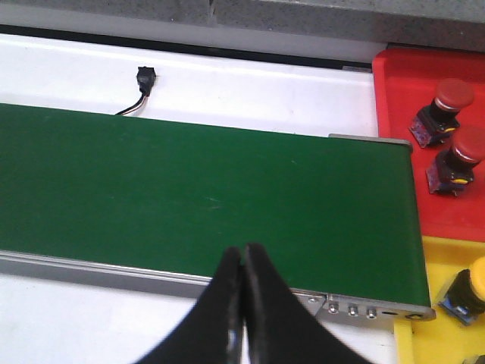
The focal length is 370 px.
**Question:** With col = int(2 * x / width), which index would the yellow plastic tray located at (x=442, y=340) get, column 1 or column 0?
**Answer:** Column 1.

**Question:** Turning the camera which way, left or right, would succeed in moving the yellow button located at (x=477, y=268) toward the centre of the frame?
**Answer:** Right.

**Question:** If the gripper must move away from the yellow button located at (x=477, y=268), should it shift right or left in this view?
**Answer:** Left.

